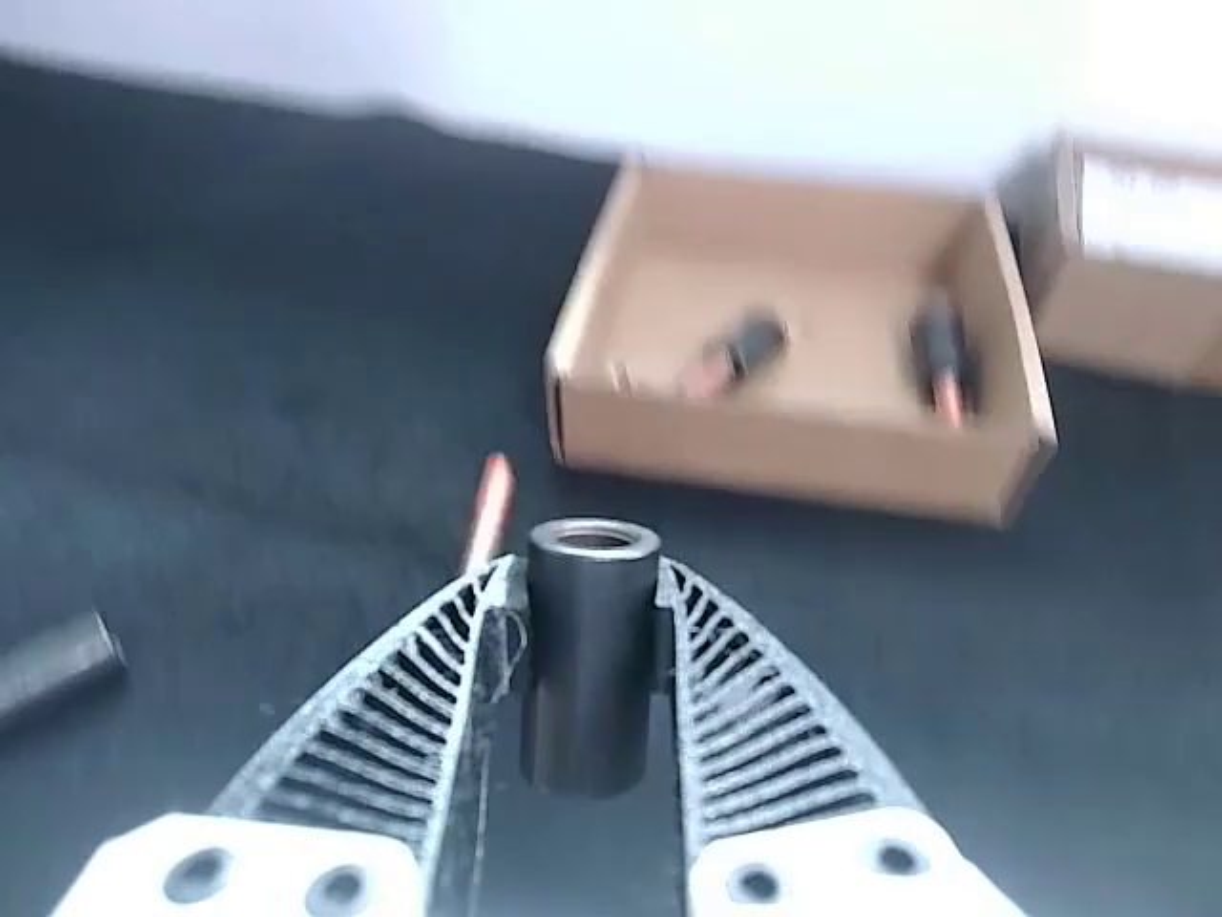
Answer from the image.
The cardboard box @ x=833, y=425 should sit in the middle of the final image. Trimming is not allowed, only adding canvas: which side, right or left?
right
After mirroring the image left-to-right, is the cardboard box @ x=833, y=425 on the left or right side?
left
